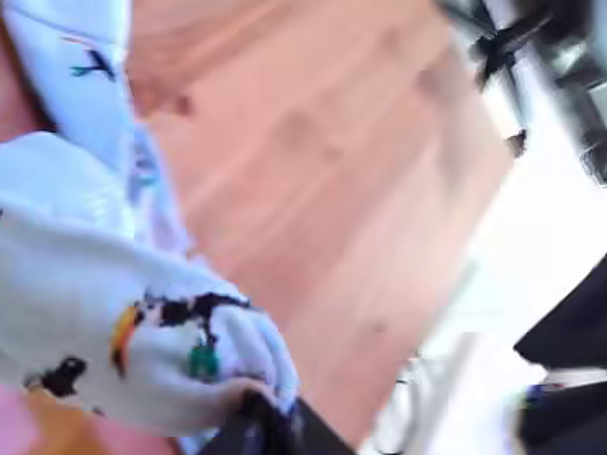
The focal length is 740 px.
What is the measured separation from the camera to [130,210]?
1.022ft

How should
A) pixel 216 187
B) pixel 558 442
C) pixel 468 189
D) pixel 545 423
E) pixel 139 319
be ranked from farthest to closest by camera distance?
pixel 468 189 → pixel 545 423 → pixel 216 187 → pixel 558 442 → pixel 139 319

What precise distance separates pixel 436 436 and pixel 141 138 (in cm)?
26.7

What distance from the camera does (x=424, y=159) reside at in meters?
0.583

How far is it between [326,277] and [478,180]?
0.800ft

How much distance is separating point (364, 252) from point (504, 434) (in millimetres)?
171

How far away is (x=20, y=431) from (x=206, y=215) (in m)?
0.152

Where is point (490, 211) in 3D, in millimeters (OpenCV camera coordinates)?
(157, -13, 641)

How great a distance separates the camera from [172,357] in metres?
0.124

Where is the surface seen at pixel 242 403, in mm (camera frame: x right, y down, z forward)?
(-11, 31, 127)

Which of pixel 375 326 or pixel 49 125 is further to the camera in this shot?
pixel 375 326

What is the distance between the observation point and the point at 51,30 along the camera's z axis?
32.1 cm

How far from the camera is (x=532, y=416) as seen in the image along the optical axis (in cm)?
53.1

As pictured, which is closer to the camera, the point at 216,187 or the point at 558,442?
the point at 558,442

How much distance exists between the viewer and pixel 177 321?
128 mm

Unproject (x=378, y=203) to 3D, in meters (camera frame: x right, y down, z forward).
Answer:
(0.052, -0.016, 0.516)

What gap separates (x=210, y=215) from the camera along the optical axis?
0.390 metres

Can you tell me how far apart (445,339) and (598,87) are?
2738 mm

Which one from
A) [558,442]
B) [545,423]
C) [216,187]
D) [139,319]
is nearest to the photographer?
[139,319]

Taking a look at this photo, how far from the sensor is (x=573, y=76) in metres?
3.007

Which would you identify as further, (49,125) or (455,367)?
(455,367)

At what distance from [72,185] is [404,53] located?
380 mm

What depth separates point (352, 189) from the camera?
49.7 cm
